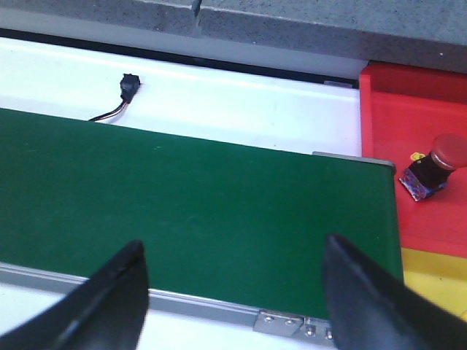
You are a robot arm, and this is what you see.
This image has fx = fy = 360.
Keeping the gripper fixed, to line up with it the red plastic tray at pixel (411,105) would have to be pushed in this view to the left.
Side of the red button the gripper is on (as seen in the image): left
